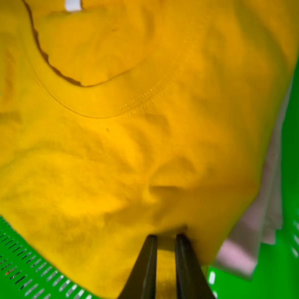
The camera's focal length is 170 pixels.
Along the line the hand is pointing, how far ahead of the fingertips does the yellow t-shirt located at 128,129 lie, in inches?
Approx. 1.4 in
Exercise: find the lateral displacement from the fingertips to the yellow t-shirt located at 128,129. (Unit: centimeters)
Left by 2.2 cm
